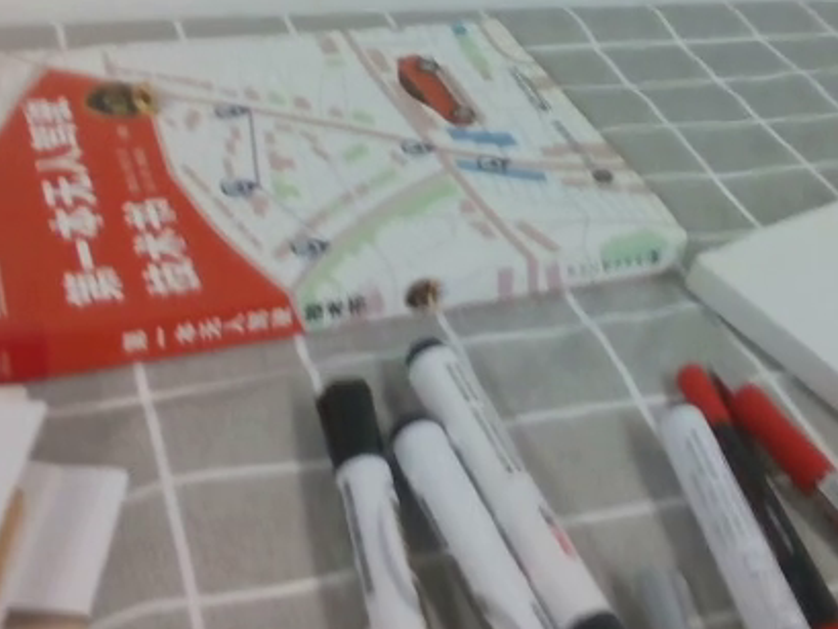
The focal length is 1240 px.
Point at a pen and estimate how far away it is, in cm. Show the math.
Location: (347, 410)
Edges: (346, 522), (396, 510)
Size in the image = sqrt((396 - 346)^2 + (522 - 510)^2) = 51 px
Actual size ≈ 1.3 cm
Distance from the camera = focal length * actual size / size in the image = 1240 * 1.3 / 51 = 31.6 cm
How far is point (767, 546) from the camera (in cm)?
32.9
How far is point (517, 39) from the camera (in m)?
0.60
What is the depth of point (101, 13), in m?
0.55
